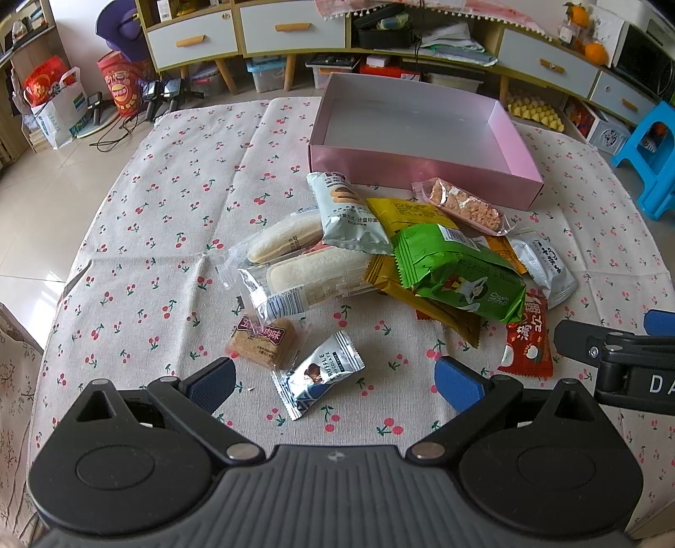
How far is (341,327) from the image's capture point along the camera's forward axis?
0.753 feet

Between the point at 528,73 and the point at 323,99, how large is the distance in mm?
1035

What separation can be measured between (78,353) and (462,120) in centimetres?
54.6

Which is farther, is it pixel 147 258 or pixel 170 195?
pixel 170 195

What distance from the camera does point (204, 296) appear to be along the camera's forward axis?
242 mm

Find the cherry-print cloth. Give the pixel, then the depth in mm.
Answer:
[160, 236], 279 mm

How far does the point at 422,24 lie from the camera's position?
789 millimetres

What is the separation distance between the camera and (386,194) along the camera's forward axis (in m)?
0.30

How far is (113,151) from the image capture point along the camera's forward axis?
920mm

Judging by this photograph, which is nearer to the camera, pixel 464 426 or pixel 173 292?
pixel 464 426

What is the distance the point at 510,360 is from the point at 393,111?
1.141 ft

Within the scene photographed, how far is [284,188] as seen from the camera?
303 millimetres

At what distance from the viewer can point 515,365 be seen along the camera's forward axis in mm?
204

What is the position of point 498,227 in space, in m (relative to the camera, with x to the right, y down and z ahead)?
(0.144, -0.052, 0.247)

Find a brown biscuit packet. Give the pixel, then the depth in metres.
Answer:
(262,339), 0.205 metres

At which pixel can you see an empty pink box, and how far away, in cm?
(422, 169), 27.6 cm

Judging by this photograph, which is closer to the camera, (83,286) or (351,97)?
(83,286)

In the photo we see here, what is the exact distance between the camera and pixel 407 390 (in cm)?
20.4

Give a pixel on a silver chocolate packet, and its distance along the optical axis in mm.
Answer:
[321, 373], 194 mm

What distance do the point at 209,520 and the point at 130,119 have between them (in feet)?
5.00

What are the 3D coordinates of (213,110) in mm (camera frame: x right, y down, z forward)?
(-184, -267, 397)
